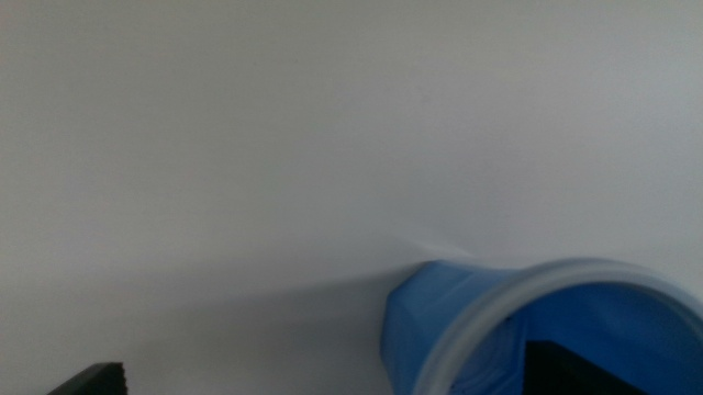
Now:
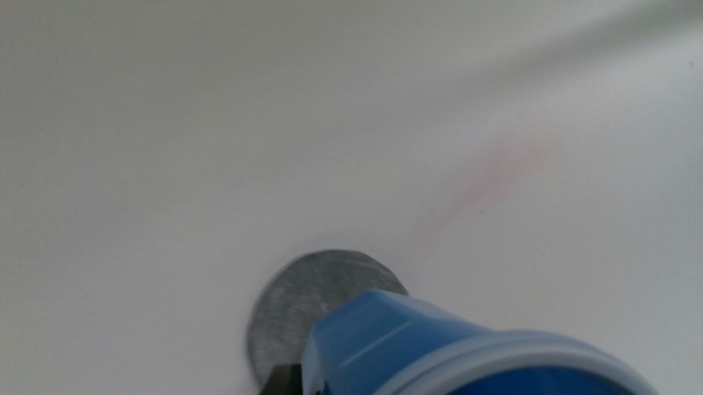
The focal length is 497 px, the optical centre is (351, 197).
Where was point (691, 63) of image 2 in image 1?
out of view
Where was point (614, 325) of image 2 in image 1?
out of view
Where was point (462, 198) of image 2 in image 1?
out of view
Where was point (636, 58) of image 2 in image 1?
out of view
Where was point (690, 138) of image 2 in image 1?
out of view
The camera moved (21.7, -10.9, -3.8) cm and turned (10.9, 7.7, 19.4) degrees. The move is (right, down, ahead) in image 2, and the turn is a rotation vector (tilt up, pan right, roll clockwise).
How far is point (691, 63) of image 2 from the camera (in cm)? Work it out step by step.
In image 1: out of view, so can't triangulate
Estimated depth ≈ 34.0 cm
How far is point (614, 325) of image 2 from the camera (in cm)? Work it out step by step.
In image 1: out of view, so can't triangulate
Estimated depth ≈ 29.8 cm
